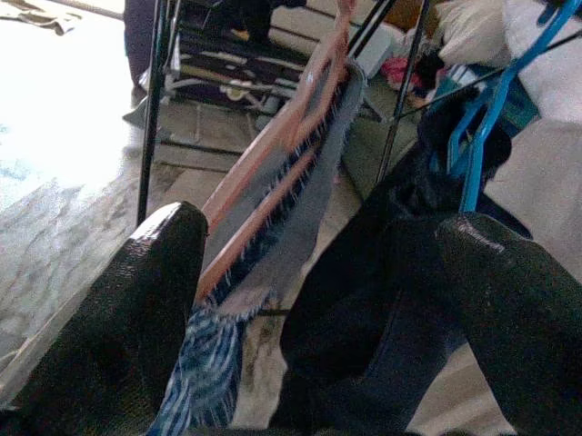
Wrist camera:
**Report the depth value at point (165, 184).
a. 74 inches b. 49 inches**
b.

**How far back from the lens is point (511, 242)?
a. 3 inches b. 2 inches**
a.

**Work out how far point (97, 195) is from the camera's viewpoint.
a. 61 inches b. 43 inches**
b.

